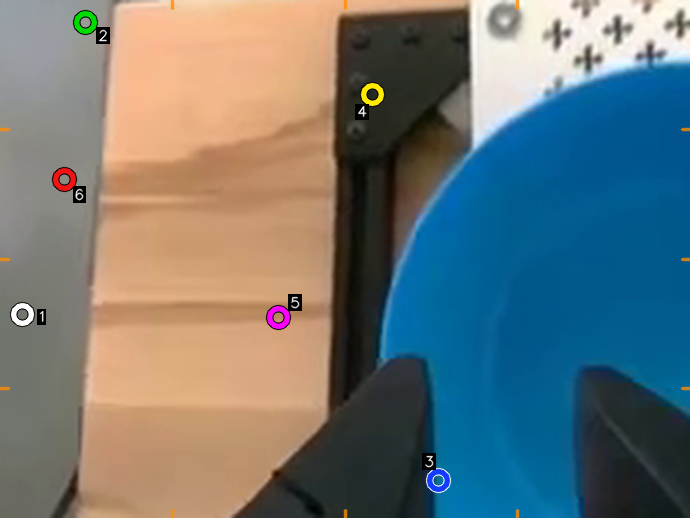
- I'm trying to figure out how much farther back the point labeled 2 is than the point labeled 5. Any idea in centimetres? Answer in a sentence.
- Seen from the camera, the point labeled 2 lies further off than the point labeled 5 by about 105.5 cm.
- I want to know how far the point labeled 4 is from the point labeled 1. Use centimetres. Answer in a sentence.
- A string stretched from the point labeled 4 to the point labeled 1 would measure 114.0 cm.
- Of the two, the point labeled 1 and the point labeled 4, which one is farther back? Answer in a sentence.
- Between the point labeled 1 and the point labeled 4, the more distant from the lens is the point labeled 1.
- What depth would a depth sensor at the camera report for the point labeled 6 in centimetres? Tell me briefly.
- The depth of the point labeled 6 is 143.3 cm.
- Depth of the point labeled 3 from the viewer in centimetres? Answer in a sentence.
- Relative to the camera, the point labeled 3 sits at a depth of 19.6 cm.
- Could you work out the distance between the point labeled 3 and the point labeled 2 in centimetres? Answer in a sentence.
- A string stretched from the point labeled 3 to the point labeled 2 would measure 138.5 cm.
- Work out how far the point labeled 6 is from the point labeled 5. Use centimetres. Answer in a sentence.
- The straight-line distance between the point labeled 6 and the point labeled 5 is 109.8 cm.
